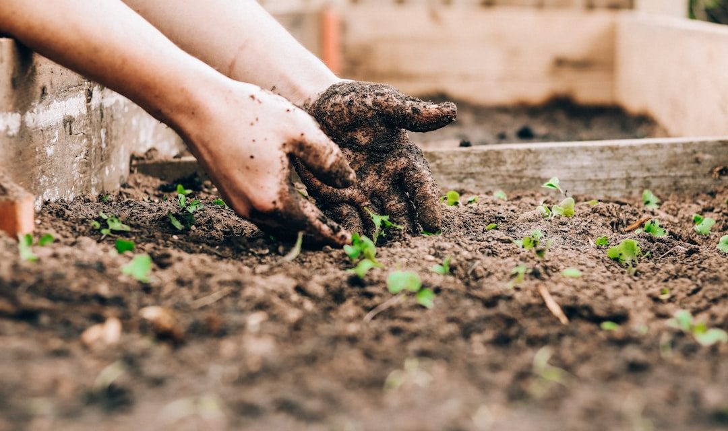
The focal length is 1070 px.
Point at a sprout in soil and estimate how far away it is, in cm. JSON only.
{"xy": [410, 285], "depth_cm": 59.5}
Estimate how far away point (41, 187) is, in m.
0.73
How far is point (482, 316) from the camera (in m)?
0.58
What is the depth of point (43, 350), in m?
0.53
